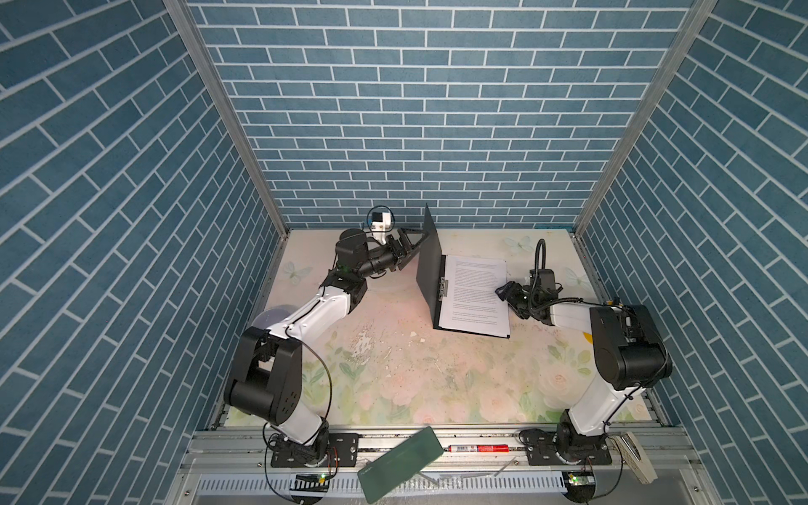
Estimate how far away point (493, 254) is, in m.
1.166
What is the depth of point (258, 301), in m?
1.085
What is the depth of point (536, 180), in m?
1.118
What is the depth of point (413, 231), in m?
0.732
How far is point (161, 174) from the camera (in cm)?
67.6
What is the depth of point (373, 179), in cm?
110.1
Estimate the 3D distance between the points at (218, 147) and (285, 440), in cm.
79.0
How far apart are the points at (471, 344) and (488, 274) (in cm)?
27.8
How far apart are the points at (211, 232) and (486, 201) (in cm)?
89.0
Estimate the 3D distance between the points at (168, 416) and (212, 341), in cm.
19.8
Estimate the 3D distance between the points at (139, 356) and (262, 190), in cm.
65.4
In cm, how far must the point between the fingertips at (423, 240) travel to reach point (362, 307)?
23.2
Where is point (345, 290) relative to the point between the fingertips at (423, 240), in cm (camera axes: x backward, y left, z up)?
16.1, 16.1, -11.1
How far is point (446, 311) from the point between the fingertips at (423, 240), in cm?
30.5
